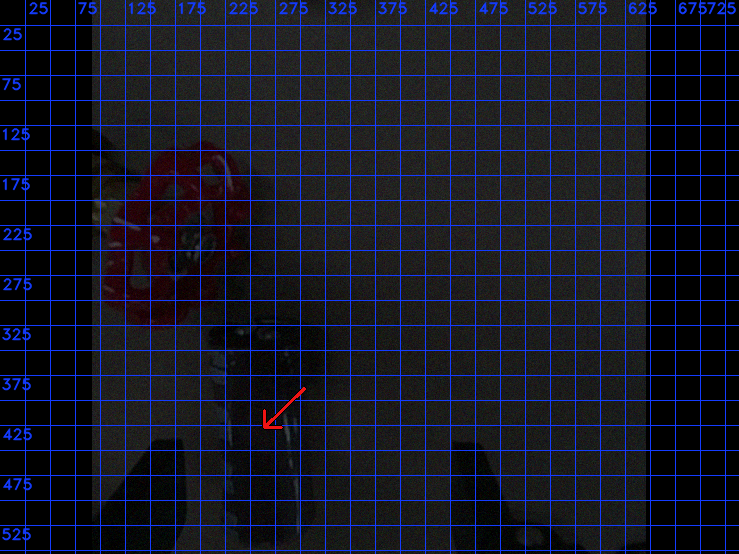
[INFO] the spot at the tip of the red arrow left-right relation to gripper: left
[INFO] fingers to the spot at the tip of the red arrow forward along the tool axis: 1.5 cm
